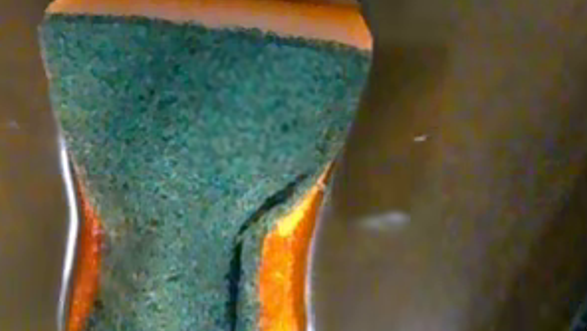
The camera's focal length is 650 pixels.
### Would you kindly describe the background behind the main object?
It is a blurry, dark brown background with a few pale marks.

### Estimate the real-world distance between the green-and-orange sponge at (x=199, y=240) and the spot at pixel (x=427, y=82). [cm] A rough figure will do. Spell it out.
six centimetres

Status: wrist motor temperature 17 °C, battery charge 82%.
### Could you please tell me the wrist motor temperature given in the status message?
The wrist motor temperature is 17 °C.

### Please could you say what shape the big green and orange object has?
Wide at the top, narrowing to a waist

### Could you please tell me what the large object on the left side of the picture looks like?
A scouring sponge

